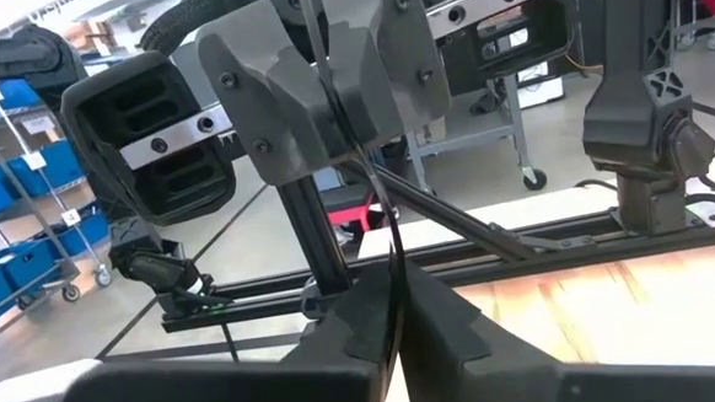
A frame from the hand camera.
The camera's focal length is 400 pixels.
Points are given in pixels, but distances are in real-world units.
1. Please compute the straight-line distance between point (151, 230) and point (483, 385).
Looks like 594mm.
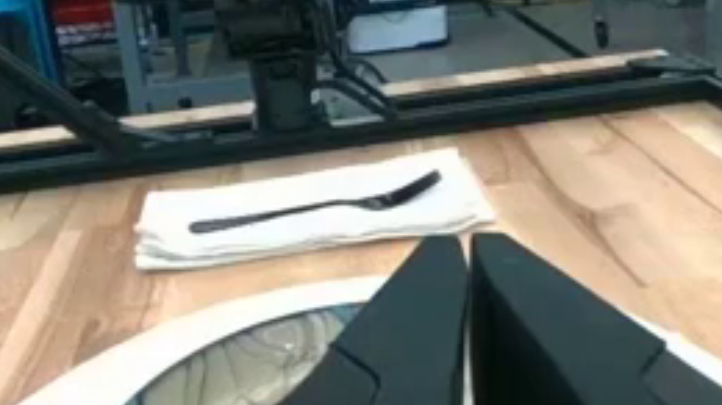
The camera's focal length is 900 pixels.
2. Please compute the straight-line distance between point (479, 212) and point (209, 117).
Looks like 362mm.
